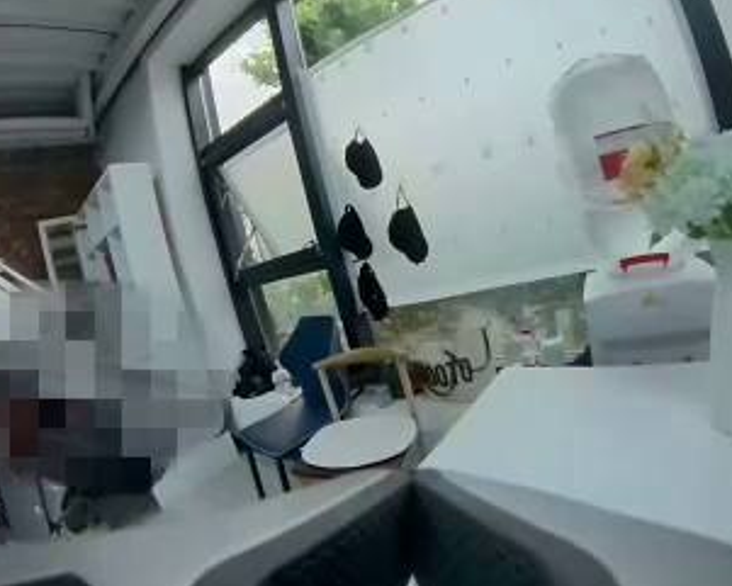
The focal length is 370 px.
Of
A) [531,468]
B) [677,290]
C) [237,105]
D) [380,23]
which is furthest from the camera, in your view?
[237,105]

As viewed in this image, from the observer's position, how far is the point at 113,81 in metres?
2.189

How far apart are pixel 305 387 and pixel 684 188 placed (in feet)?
5.367

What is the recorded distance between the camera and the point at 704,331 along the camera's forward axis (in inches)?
21.93

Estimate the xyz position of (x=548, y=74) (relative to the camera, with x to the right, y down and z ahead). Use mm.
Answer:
(660, -816, 1128)

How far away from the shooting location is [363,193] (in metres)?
1.709

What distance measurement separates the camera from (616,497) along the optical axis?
1.006ft

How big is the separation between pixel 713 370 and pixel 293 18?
2252 mm

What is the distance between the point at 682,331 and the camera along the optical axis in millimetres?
584

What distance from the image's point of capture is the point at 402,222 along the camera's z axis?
158.1cm

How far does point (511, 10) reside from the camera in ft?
3.707

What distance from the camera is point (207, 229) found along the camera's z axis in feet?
7.473

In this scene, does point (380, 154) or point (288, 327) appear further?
point (288, 327)

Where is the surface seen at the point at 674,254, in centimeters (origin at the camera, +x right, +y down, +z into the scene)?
(65.3, -8.2, 61.9)

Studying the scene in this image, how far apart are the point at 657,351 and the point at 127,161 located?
10.195ft

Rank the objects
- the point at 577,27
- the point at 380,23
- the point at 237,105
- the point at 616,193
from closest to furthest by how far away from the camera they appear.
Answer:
the point at 616,193, the point at 577,27, the point at 380,23, the point at 237,105

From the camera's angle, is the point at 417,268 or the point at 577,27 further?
the point at 417,268

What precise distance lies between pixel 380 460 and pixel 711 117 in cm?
154.5

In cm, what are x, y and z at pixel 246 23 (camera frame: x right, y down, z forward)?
(-74.4, -159.5, 185.9)

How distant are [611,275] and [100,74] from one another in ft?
11.104

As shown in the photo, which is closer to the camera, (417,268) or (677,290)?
(677,290)

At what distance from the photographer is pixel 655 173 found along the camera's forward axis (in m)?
0.309

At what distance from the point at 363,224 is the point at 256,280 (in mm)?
864
